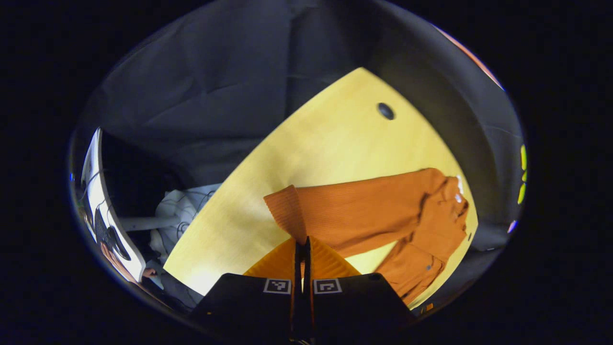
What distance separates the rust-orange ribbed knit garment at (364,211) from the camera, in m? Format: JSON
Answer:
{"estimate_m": 0.234}
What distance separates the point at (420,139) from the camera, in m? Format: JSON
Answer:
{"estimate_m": 0.309}
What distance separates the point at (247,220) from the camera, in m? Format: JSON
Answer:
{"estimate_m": 0.200}
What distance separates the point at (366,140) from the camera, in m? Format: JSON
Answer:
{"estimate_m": 0.270}
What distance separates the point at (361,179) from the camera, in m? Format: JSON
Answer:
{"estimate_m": 0.249}
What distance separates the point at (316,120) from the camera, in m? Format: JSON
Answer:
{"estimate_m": 0.256}
